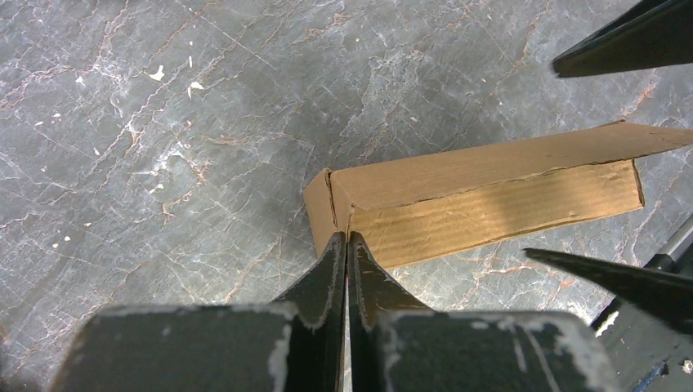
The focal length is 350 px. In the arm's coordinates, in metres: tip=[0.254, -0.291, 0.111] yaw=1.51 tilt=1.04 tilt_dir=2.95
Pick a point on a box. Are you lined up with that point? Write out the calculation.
Box: pixel (398, 198)
Going straight down, the gripper lands at: (318, 243)
Offset right in the image ≈ 0.015 m
Offset up in the image ≈ 0.016 m
Image right, in the arm's axes = (cos(yaw), sin(yaw)) = (cos(1.51), sin(1.51)) = (0.061, 0.998)
Image up, in the arm's axes = (-sin(yaw), cos(yaw)) = (-0.998, 0.061)
Move = offset right * image right + offset up * image up = 0.015 * (0.061, 0.998) + 0.016 * (-0.998, 0.061) = (-0.015, 0.016) m
Goal = tip + move = (0.254, -0.291) + (-0.015, 0.016) = (0.239, -0.275) m
Length of the move = sqrt((-0.015)^2 + 0.016^2) = 0.022 m
Lined up (within 0.02 m)? 0.022 >= 0.02, so no
